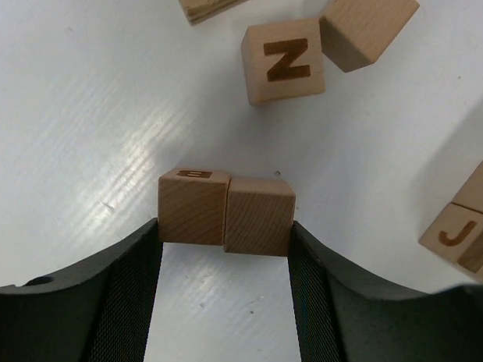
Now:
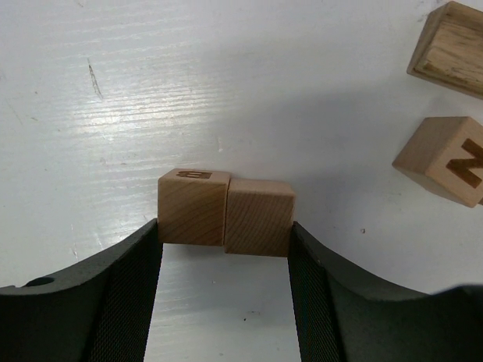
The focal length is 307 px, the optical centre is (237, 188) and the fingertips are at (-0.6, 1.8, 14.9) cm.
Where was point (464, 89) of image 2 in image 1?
[232, 3]
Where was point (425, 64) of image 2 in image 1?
[188, 11]
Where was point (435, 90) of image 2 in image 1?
[227, 17]
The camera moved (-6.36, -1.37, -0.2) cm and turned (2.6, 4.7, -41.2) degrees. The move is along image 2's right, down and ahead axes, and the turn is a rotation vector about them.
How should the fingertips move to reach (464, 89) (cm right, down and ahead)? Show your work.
In image 1: (232, 3)
Lens distortion: small
With the camera's turn undone = (232, 3) rotated by (-2.6, -4.7, 41.2) degrees = (324, 55)
Parallax in x = 324 - 464 = -140 px
Pixels from centre = 324 - 237 = 87 px
Depth = (focal length × move right - pixels from centre × move ahead) / parallax = (307 × (-6.36) - 87 × (-0.2)) / (-140) = (-1952.52 - (-17.4)) / (-140) = -1935.12 / (-140) = 13.8 cm
Right of the camera ≈ 10.4 cm
Down from the camera ≈ -4.5 cm
From the fingertips = (right, down, depth) - fingertips = (10.4, -4.5, 13.8) - (-0.6, 1.8, 14.9) = (11.0, -6.3, -1.1) cm
If I closed now, would that point be between the fingertips? no
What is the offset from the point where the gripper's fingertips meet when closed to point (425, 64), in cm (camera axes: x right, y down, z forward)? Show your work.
In image 1: (188, 11)
Lens distortion: small
With the camera's turn undone = (188, 11) rotated by (-2.6, -4.7, 41.2) degrees = (287, 31)
Parallax in x = 287 - 425 = -138 px
Pixels from centre = 287 - 237 = 50 px
Depth = (focal length × move right - pixels from centre × move ahead) / parallax = (307 × (-6.36) - 50 × (-0.2)) / (-138) = (-1952.52 - (-10)) / (-138) = -1942.52 / (-138) = 14.1 cm
Right of the camera ≈ 8.8 cm
Down from the camera ≈ -5.8 cm
From the fingertips = (right, down, depth) - fingertips = (8.8, -5.8, 14.1) - (-0.6, 1.8, 14.9) = (9.4, -7.6, -0.8) cm
If I closed now, would that point be between the fingertips? no
